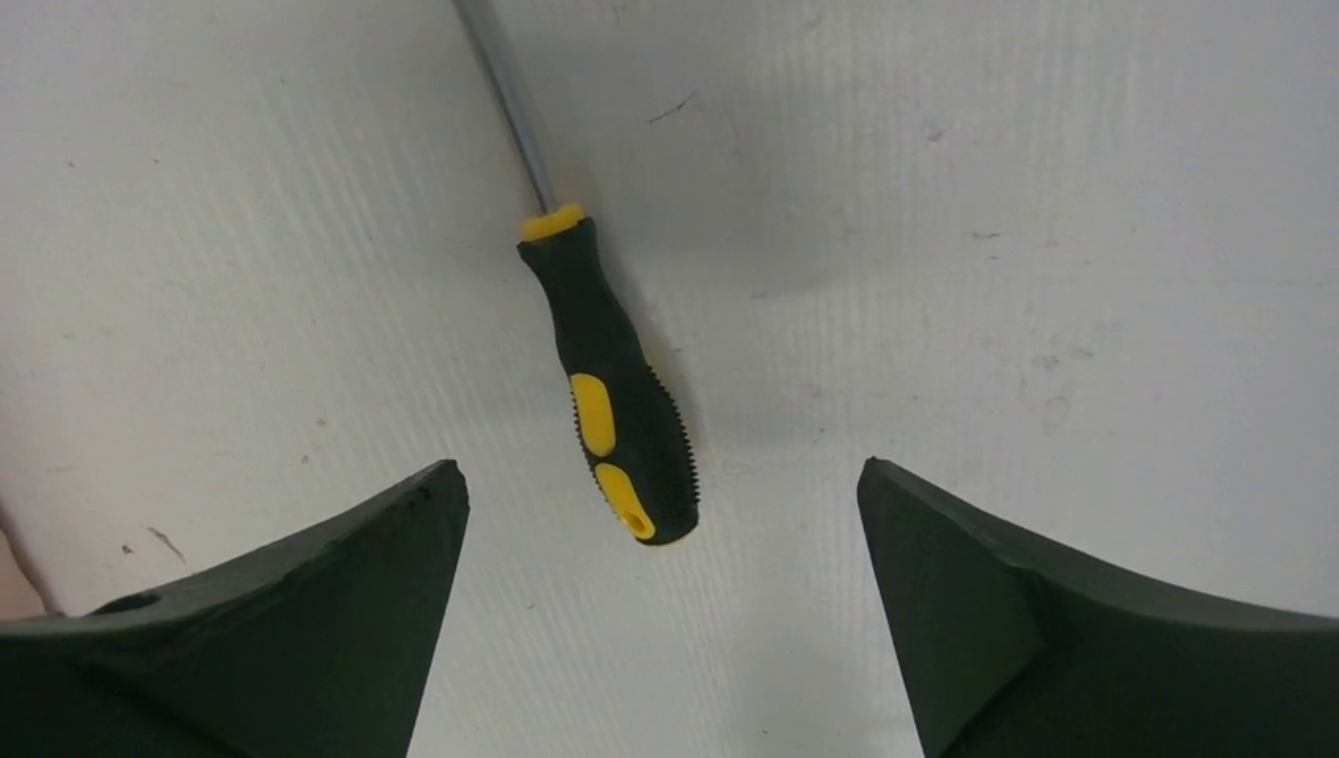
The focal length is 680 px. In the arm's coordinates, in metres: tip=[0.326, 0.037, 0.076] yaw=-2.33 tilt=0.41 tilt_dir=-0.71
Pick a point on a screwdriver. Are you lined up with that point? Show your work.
Screwdriver: pixel (629, 425)
Where the gripper would land: (671, 353)
Error right in the image ≈ -0.011 m
Error up in the image ≈ -0.010 m
Image right, in the arm's axes = (cos(yaw), sin(yaw)) = (cos(-2.33), sin(-2.33)) = (-0.688, -0.725)
Image up, in the arm's axes = (-sin(yaw), cos(yaw)) = (0.725, -0.688)
Move = error right · image right + error up · image up = -0.011 · (-0.688, -0.725) + (-0.010) · (0.725, -0.688) = (0.000, 0.015) m
Target = tip + move = (0.326, 0.037) + (0.000, 0.015) = (0.326, 0.052) m
Length of the move = √(0.000² + 0.015²) = 0.015 m
Lined up (within 0.02 m)? 0.015 < 0.02, so yes
